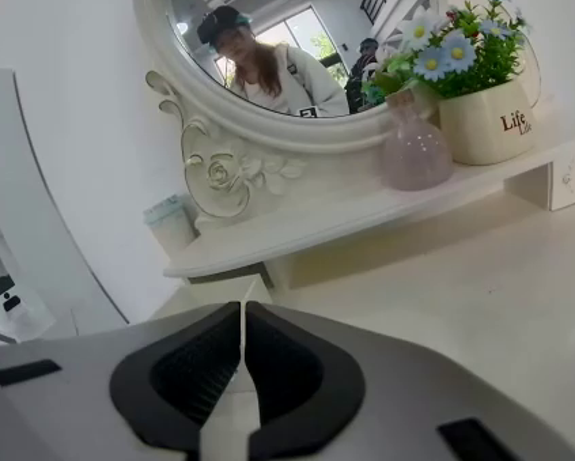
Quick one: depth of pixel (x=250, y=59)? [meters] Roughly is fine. about 0.25 m
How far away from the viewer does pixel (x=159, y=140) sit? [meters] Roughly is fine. about 0.34 m
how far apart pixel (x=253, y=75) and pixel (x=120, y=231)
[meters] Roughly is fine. about 0.55 m
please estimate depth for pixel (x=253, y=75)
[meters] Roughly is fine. about 0.26 m
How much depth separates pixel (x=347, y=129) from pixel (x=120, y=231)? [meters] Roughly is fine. about 0.22 m
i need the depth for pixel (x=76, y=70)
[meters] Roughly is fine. about 0.26 m
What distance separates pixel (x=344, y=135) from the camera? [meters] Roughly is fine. about 0.26 m
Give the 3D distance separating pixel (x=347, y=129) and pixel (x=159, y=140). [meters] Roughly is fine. about 0.35 m
